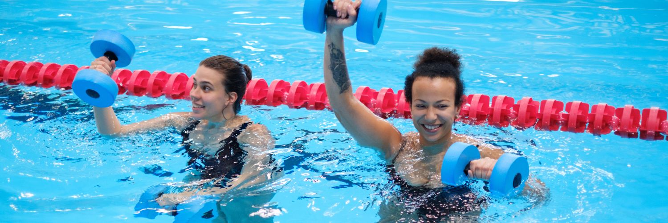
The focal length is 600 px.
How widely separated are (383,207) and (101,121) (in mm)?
2175

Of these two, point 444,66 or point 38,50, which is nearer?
point 444,66

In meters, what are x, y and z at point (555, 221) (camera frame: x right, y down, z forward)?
(1.55, 0.77, 4.20)

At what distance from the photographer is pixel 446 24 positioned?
9328 millimetres

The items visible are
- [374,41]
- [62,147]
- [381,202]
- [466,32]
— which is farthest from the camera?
[466,32]

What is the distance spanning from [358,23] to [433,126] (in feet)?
2.66

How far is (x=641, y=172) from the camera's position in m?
4.95

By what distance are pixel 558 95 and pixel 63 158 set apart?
5.04m

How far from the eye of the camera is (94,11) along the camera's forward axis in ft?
34.1

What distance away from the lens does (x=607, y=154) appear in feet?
17.1

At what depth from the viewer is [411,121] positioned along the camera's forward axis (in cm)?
579

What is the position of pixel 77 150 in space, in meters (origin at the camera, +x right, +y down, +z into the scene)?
(-2.16, 0.33, 5.04)

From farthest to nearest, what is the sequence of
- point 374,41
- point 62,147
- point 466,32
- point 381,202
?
point 466,32 → point 62,147 → point 381,202 → point 374,41

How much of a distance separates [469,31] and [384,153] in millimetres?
5531

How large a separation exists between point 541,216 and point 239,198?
2116 millimetres

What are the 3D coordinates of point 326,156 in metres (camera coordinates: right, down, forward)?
(-0.06, 0.36, 4.81)

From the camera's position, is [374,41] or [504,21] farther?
[504,21]

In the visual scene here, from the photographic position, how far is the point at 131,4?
10.9 metres

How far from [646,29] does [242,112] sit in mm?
6197

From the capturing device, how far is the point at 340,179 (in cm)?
451

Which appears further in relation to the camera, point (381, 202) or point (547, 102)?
point (547, 102)

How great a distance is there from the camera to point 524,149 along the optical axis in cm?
514

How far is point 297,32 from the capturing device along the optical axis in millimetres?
9195
